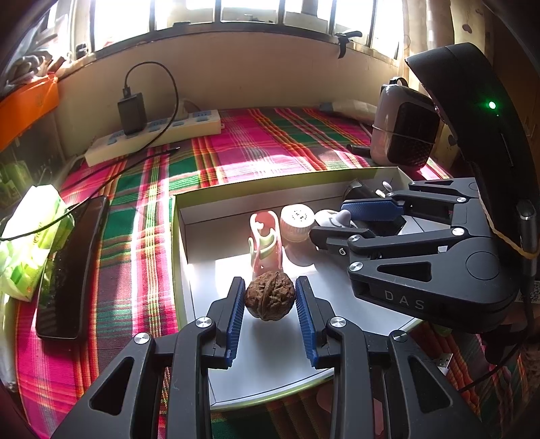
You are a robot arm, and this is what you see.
Prompt: Estimate how far the power strip at 152,136 lies from point 149,158 in the physical scene. Answer in centimeters. Leave out the unit.
Response: 5.1

Prompt: Estimate how far the white capped jar at 295,222 lies from the brown walnut at 268,299 in the physical scene. Answer in centimeters. Leave out the unit.
Response: 6.9

Prompt: Estimate how far point 214,266 lies from point 322,401 in the physical scene. Answer in centimeters. Leave out the unit.
Response: 11.9

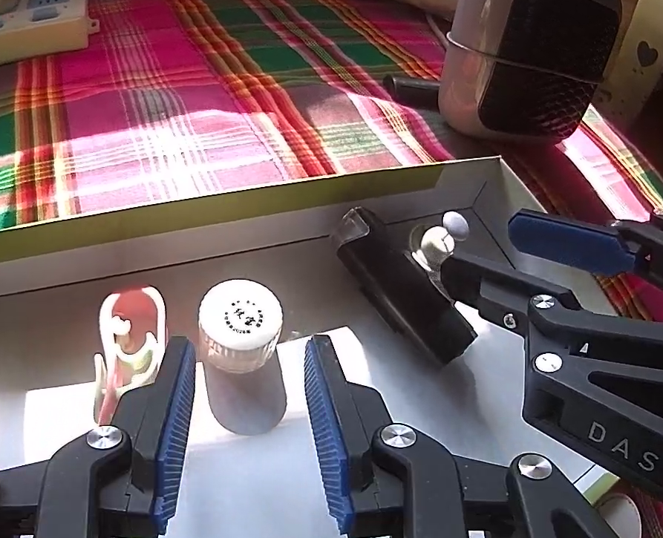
Prompt: Estimate how far point 46,281 lies from the jar at 240,332 in the physical scene. Answer in centimeters. Leave out the unit.
Response: 7.7

Prompt: Estimate how far point 276,328 lies from the plaid cloth at 138,115 in the physical scene. Answer in centimeters. Leave out the unit.
Response: 15.2

Prompt: Estimate how far the box at 12,274 lies from the black bar at 405,304 in the physical scene. Answer in centimeters. Leave out the unit.
Response: 14.4

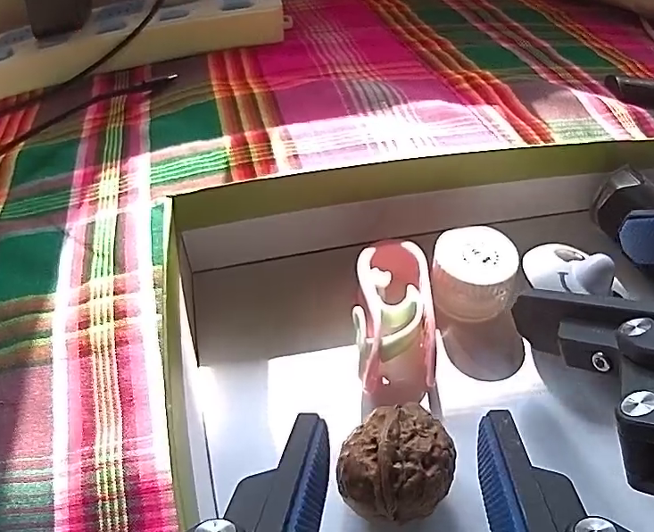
Prompt: Estimate how far the shallow white box at 314,190 lies from the brown walnut at 397,462 in the physical scene. Answer in centimeters. Leave out the unit.
Response: 9.4

Prompt: Estimate how far point 271,138 lies from point 642,336 in the physical scene. Answer in centimeters. Leave out the unit.
Response: 19.1

Prompt: Estimate how far point 30,259 lies from point 42,29 in the physical scene. Answer in centimeters. Leave out the unit.
Response: 20.4

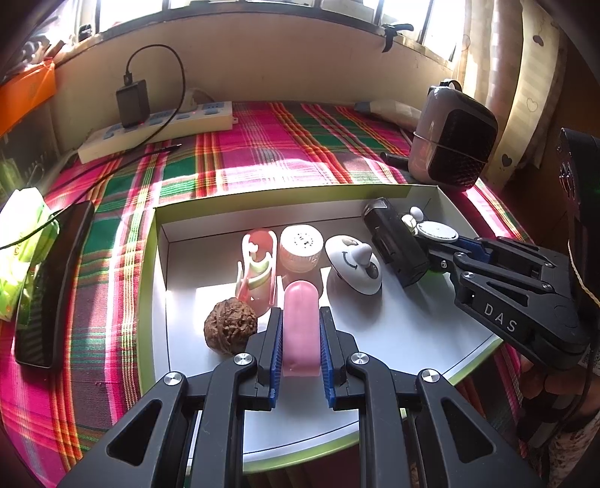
Prompt: Estimate how far the pink-and-white clip-like holder at 257,274 lies from the brown wrinkled walnut at 231,330 in the physical scene. Answer in centimeters. Leave out the unit.
Response: 3.8

Prompt: Estimate how far point 379,71 lies from point 417,248 in the physical scene. Answer in centimeters. Leave out the unit.
Response: 47.3

Prompt: Estimate how far point 167,156 lies from point 190,264 in the physical scene. Answer in centimeters. Leave out the unit.
Response: 17.1

